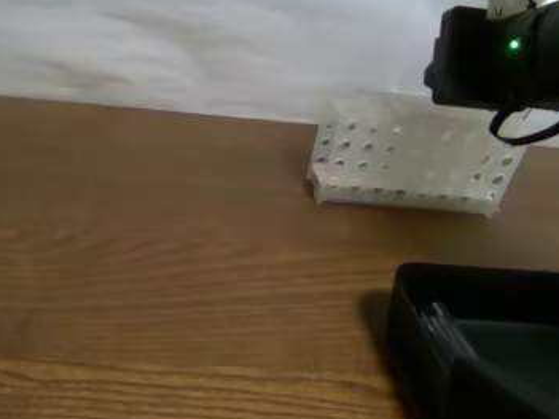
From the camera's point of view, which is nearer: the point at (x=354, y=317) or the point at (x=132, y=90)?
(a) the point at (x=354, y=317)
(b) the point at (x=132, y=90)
a
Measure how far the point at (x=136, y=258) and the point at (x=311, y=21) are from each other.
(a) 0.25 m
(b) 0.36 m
b
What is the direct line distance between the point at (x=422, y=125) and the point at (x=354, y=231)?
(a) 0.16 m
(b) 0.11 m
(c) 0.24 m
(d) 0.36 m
b
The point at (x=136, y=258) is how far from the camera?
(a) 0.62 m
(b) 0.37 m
b
